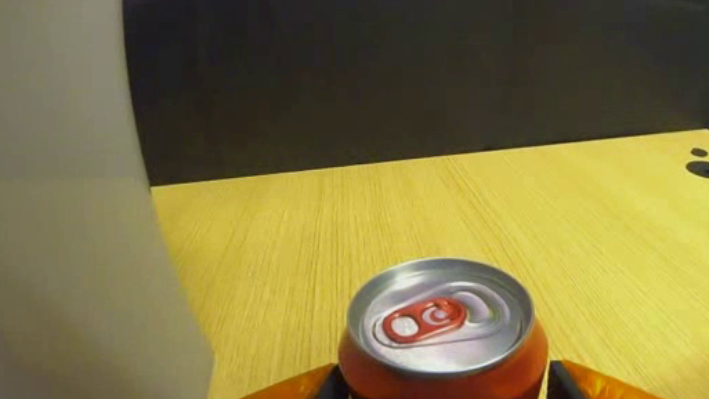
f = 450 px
pop can pixel:
(442, 376)
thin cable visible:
N
distance camera to the spot at (185, 18):
0.390 m
